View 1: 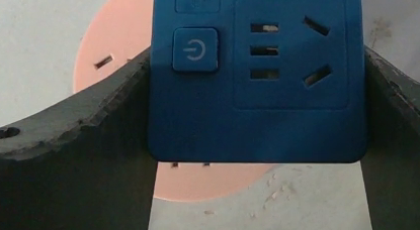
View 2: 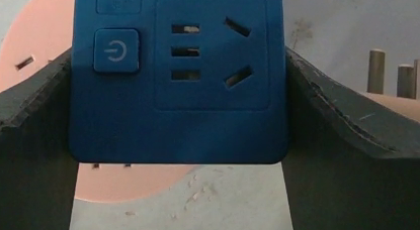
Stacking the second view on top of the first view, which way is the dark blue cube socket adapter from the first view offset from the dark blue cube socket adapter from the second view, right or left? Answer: right
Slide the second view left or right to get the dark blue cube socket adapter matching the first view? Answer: right
